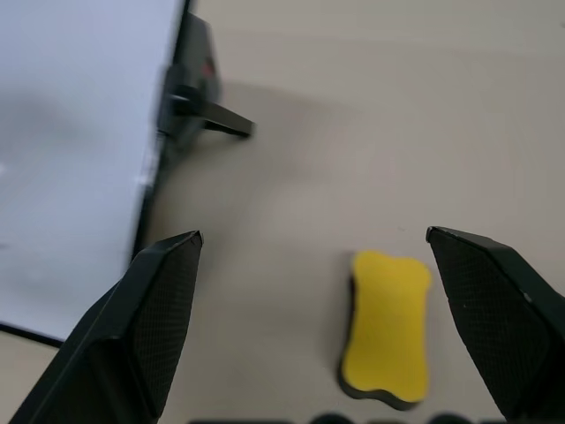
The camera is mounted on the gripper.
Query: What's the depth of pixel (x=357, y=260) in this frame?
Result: Its depth is about 19.3 centimeters.
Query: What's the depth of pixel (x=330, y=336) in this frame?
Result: Its depth is about 17.8 centimeters.
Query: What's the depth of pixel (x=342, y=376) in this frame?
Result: Its depth is about 16.5 centimeters.
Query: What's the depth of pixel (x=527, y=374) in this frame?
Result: Its depth is about 6.3 centimeters.
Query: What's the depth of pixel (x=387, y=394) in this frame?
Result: Its depth is about 16.0 centimeters.
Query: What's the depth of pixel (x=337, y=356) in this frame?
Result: Its depth is about 17.3 centimeters.
